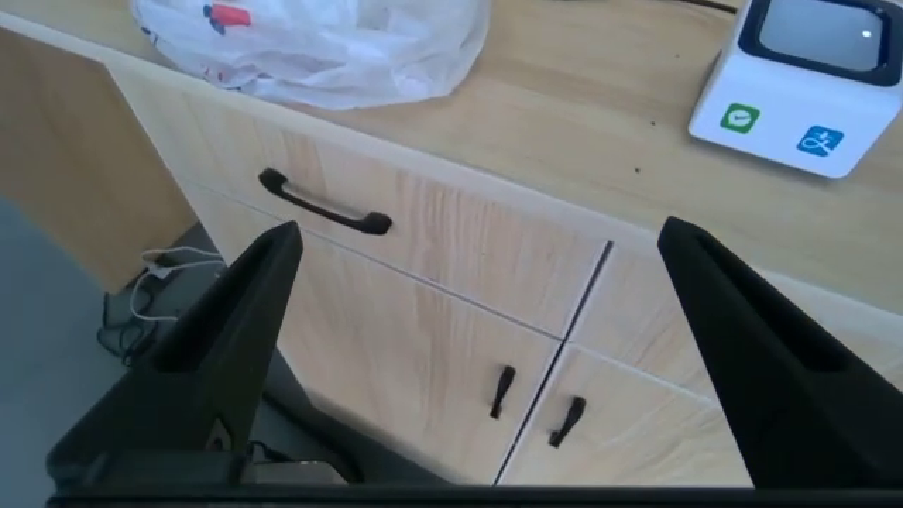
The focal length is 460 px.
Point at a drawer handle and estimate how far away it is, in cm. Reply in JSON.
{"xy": [325, 205], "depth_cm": 38.9}
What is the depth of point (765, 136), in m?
0.289
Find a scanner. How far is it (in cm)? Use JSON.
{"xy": [810, 78], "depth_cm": 26.4}
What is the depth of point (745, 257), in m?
0.261
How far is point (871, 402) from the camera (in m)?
0.069
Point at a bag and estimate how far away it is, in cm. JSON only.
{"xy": [312, 41], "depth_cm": 24.9}
